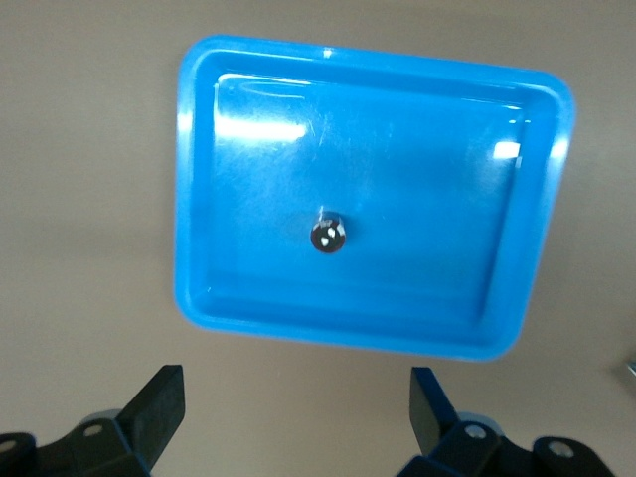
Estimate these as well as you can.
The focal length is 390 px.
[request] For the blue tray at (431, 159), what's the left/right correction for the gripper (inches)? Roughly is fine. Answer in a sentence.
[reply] The TCP must translate sideways to align with the blue tray at (431, 159), by 4 in to the right.
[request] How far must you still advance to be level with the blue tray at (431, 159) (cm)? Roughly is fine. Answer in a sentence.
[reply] Ignoring sideways offset, the blue tray at (431, 159) is ahead of the fingertips along the gripper's pointing direction by 21 cm.
